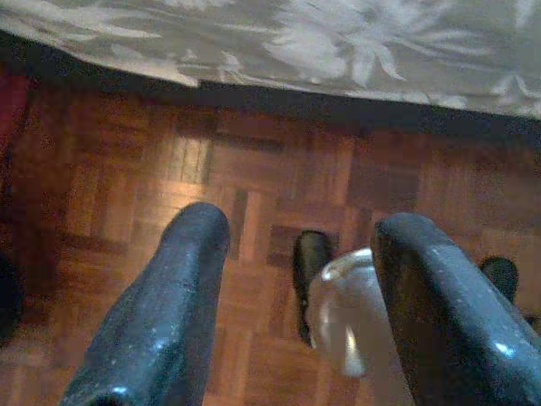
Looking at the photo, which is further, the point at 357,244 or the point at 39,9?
the point at 357,244

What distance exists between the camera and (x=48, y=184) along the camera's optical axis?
0.714 metres

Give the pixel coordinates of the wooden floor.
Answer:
(255,198)

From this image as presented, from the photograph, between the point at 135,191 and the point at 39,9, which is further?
the point at 135,191

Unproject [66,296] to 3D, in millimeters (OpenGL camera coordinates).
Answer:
(-400, -184, -711)

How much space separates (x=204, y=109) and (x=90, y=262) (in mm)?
371

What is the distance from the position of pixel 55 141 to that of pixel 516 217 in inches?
35.07

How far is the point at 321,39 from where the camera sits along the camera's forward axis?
0.347 meters

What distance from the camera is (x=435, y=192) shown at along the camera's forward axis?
67.5 centimetres

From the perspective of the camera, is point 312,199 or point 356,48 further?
point 312,199

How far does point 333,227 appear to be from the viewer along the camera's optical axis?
0.687 m

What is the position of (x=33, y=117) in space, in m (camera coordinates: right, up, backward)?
(-0.464, 0.167, -0.713)

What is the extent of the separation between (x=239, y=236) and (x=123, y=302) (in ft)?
2.094

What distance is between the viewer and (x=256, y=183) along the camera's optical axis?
69.6cm

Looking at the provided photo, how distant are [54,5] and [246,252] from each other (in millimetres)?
475

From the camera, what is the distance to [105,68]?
0.504 metres

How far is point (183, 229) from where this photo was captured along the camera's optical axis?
0.084 m

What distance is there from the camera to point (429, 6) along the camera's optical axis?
0.960ft
